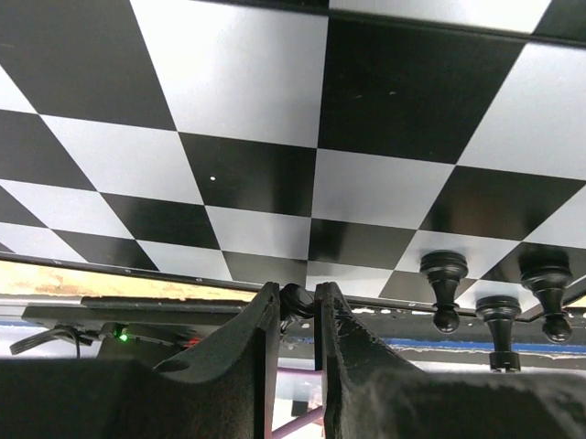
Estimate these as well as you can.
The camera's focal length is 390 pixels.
Ranking point x=582, y=264 and point x=41, y=114 by depth, the farther comes out as point x=582, y=264.
In the real scene, point x=583, y=135 and point x=582, y=264 are separated by 6.7 centimetres, point to point.
By my estimate, point x=584, y=143 is 7.4 centimetres from the camera.
